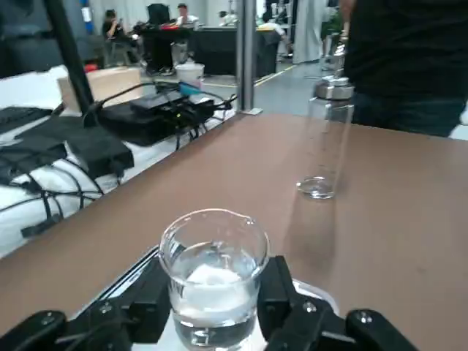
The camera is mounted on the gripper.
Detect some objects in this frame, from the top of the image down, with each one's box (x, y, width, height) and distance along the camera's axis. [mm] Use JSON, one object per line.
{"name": "black electronic device", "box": [0, 0, 93, 78], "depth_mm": 606}
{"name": "black electronic device", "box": [147, 4, 23, 22], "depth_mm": 5725}
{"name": "white bucket", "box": [176, 62, 28, 27], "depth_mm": 712}
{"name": "cardboard box", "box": [58, 67, 85, 45], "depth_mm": 894}
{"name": "black electronic device", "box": [98, 91, 117, 57], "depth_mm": 620}
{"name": "black keyboard", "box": [0, 107, 52, 28], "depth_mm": 725}
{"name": "black electronic device", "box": [18, 116, 117, 62], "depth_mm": 517}
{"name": "black electronic device", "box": [0, 137, 67, 47], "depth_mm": 523}

